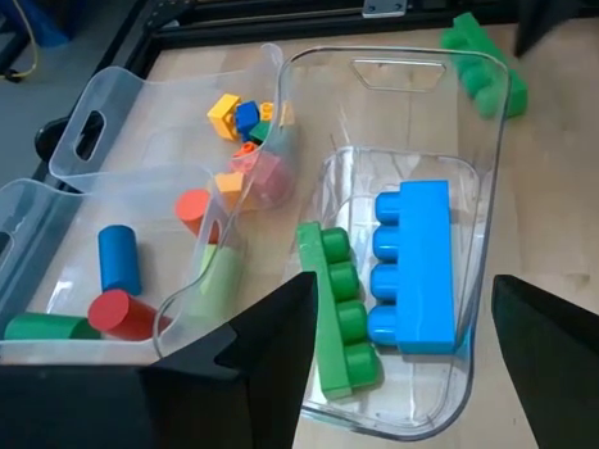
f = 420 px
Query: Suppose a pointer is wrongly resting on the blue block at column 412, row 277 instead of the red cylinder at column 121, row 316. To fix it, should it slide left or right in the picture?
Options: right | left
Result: left
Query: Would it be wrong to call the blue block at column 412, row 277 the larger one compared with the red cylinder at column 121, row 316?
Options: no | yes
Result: no
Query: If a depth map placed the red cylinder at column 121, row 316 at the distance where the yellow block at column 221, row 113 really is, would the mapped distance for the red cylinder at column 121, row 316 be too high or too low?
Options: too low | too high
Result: too high
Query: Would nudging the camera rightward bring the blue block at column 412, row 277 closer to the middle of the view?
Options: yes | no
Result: yes
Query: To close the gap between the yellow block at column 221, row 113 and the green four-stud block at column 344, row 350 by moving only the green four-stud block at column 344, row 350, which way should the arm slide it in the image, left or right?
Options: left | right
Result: left
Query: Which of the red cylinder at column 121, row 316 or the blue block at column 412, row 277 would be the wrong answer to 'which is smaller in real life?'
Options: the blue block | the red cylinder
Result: the blue block
